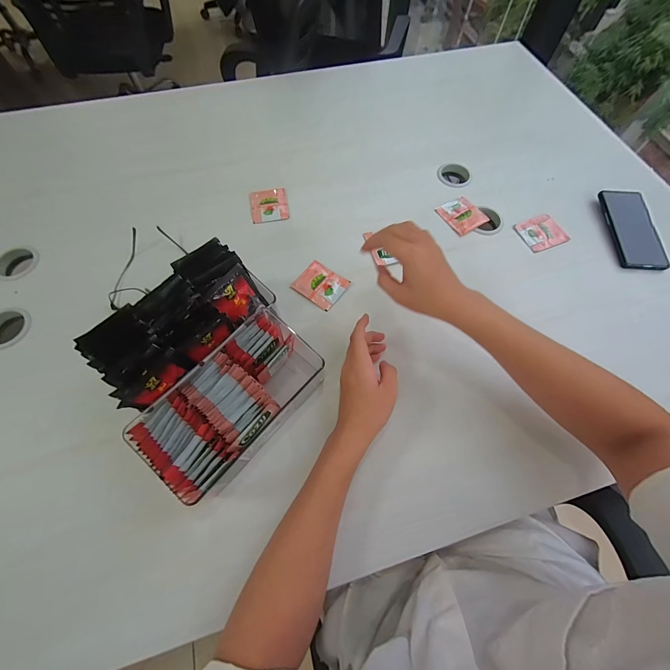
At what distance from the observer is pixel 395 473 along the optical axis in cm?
38.7

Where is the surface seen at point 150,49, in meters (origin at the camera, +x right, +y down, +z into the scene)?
(-0.841, -1.300, 1.356)

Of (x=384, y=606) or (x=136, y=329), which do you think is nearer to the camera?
(x=136, y=329)

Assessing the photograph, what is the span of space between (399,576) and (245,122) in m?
1.058

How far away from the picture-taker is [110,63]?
1.426 m

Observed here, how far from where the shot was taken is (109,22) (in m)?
1.323

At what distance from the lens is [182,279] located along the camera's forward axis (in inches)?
14.41

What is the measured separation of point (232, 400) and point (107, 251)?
0.484 meters

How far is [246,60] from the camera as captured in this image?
1133mm

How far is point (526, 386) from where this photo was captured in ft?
1.188

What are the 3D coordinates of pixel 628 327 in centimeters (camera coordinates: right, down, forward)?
(60.0, -1.5, 60.9)

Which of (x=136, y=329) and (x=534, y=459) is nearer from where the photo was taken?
(x=136, y=329)

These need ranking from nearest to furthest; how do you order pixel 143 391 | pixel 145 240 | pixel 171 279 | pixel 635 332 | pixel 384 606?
pixel 143 391 → pixel 171 279 → pixel 384 606 → pixel 145 240 → pixel 635 332

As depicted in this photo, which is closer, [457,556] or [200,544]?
[200,544]

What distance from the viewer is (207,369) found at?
1.133 feet

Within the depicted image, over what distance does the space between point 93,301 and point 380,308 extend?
0.541m

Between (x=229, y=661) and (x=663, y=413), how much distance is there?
474 mm

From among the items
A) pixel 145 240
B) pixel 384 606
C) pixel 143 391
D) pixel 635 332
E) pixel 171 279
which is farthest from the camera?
pixel 635 332

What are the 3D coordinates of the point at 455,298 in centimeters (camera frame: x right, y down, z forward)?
(13.4, -4.1, 33.2)

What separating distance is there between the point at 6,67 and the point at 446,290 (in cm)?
223.6

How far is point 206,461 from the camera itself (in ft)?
1.026

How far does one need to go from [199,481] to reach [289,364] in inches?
7.10

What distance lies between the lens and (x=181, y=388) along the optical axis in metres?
0.335
